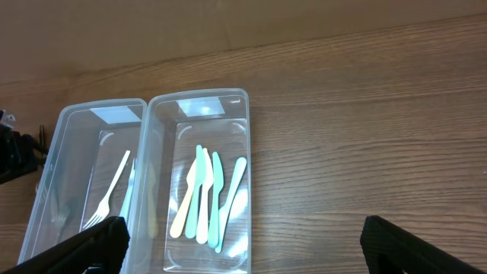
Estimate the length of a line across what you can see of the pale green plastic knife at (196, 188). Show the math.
True size ≈ 16.7 cm
Endpoints: (190, 238), (202, 149)
Size in the image = √((202 - 190)² + (238 - 149)²) = 90 px
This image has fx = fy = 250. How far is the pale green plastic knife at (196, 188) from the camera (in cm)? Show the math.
Depth = focal length · true size / size in the image = 250 · 16.7 / 90 = 46.4 cm
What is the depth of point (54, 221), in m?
0.455
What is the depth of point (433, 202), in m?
0.406
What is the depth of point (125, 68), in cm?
63.1
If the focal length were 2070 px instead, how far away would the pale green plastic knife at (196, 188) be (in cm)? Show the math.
Depth = focal length · true size / size in the image = 2070 · 16.7 / 90 = 384.1 cm
